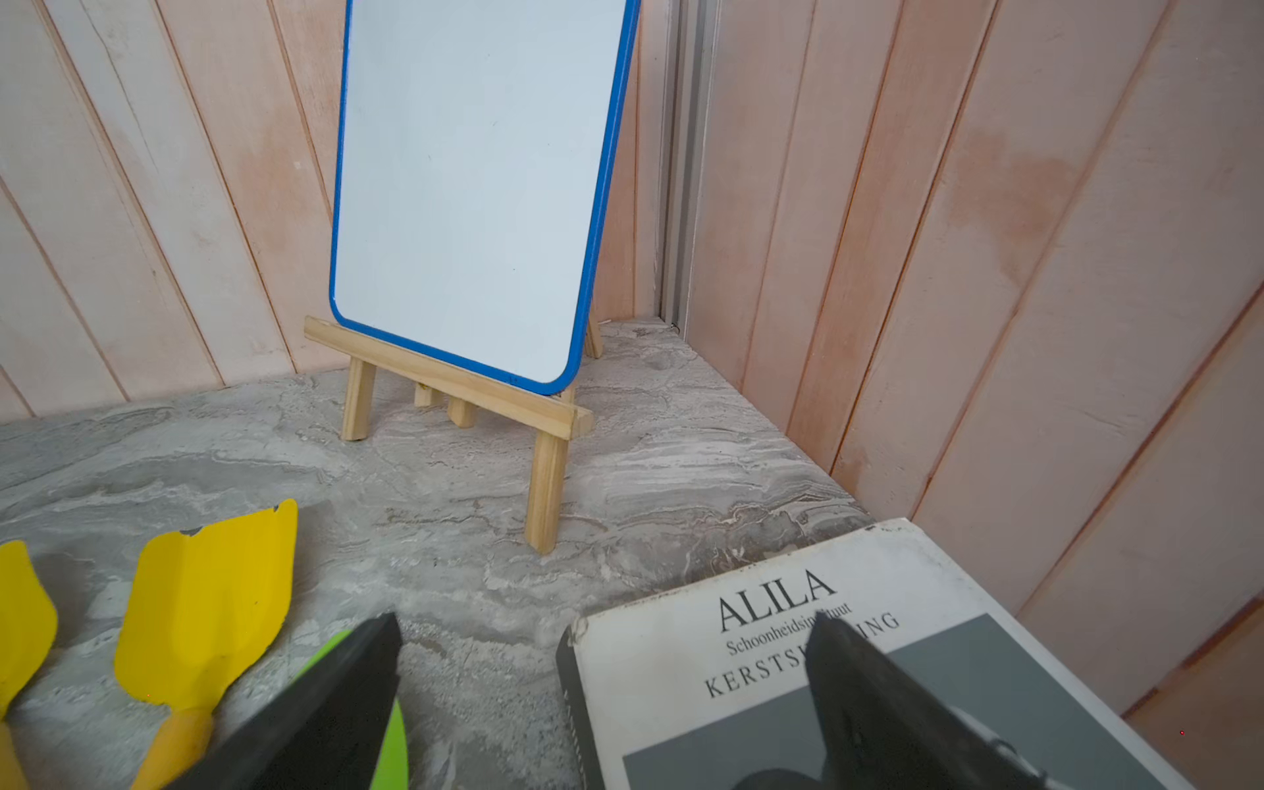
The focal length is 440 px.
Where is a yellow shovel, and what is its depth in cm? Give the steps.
Location: (208, 604)
Edge pixels: (123, 621), (260, 656)
Size in pixels = sqrt((260 - 123)**2 + (656 - 621)**2) = 141 px
True size ~ 6.8 cm
Depth = focal length * true size / size in pixels = 440 * 6.8 / 141 = 21.2 cm
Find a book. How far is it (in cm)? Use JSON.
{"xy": [682, 676], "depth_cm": 16.6}
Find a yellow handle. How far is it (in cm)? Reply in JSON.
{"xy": [182, 738], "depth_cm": 17.3}
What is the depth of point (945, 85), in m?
0.24
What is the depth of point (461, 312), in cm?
25.7
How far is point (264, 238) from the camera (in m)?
0.40
